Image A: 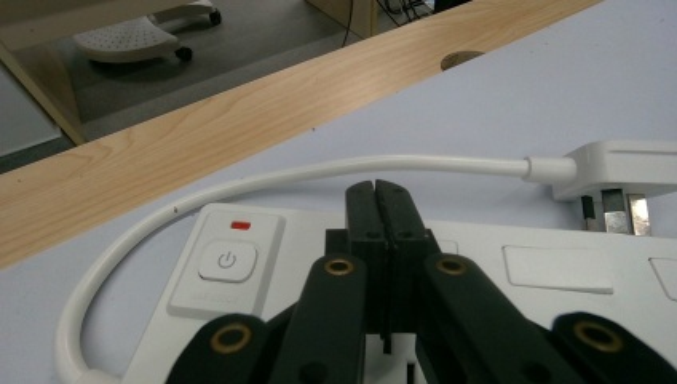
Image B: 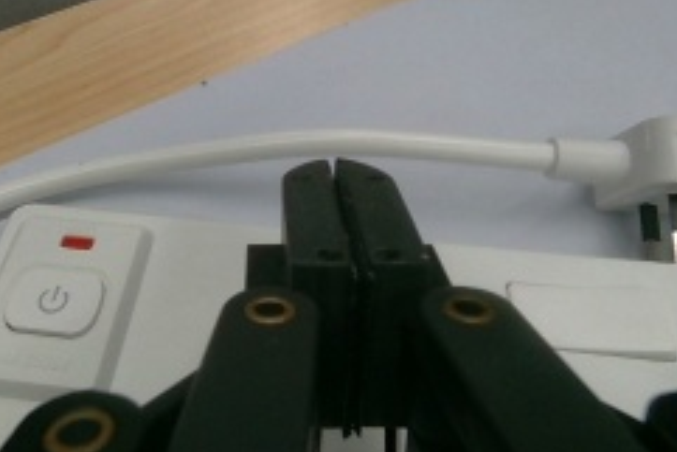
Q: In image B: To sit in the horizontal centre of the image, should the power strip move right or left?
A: right
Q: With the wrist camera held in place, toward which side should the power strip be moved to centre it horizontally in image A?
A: left
